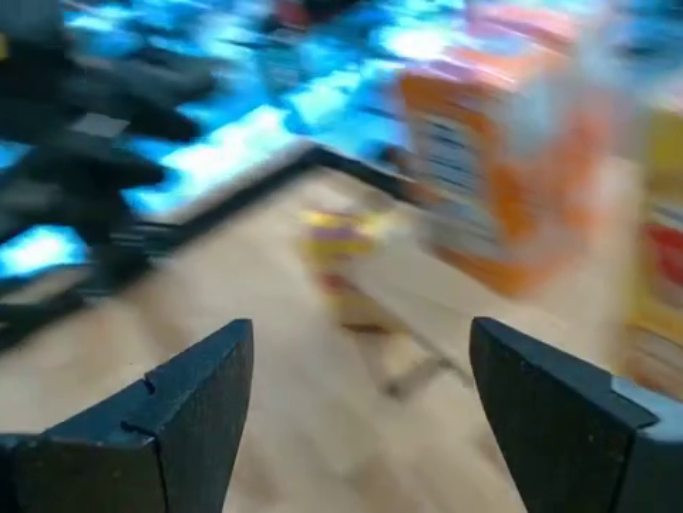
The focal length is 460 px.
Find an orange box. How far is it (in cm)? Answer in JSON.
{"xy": [490, 97], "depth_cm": 18.3}
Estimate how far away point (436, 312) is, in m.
0.257
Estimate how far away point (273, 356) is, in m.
0.477
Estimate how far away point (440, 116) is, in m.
0.213
